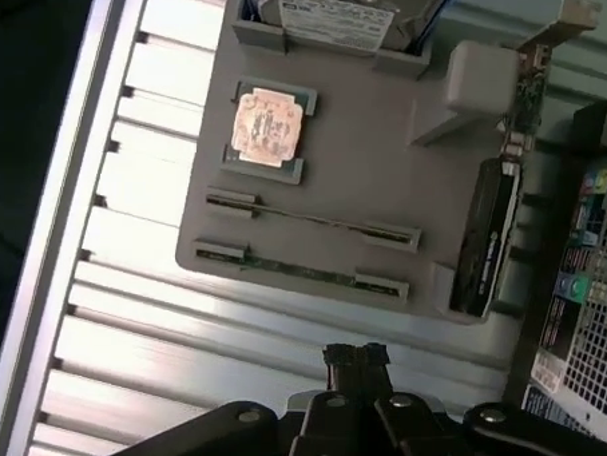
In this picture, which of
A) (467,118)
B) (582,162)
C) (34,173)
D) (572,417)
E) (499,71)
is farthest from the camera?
(34,173)

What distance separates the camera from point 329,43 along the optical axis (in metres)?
0.332

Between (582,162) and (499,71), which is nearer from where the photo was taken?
(499,71)

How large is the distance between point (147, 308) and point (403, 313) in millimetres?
178

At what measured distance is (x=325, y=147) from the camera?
35.6cm

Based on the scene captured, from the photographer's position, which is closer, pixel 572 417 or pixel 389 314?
pixel 572 417

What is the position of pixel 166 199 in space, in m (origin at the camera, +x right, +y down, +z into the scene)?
(-0.095, -0.020, 0.371)

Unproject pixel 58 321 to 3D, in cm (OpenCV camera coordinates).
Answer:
(-17.2, 6.5, 37.7)

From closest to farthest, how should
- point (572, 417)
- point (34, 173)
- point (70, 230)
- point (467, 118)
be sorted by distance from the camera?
1. point (467, 118)
2. point (572, 417)
3. point (70, 230)
4. point (34, 173)

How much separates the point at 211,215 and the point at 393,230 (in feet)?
0.403

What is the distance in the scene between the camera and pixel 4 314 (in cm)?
121.2

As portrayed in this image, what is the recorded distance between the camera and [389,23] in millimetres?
275

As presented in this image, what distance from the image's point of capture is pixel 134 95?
1.219ft

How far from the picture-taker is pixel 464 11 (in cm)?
35.8

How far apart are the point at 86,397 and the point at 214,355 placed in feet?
0.314

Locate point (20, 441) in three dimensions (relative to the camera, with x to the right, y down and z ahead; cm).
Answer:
(-19.8, 15.0, 38.2)

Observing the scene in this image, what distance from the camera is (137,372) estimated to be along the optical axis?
378mm

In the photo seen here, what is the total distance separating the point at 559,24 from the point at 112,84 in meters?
0.284

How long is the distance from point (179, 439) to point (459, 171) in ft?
0.986

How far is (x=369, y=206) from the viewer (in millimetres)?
357

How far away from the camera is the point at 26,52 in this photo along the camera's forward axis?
1172 mm

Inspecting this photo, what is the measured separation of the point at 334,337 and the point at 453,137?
0.161 metres
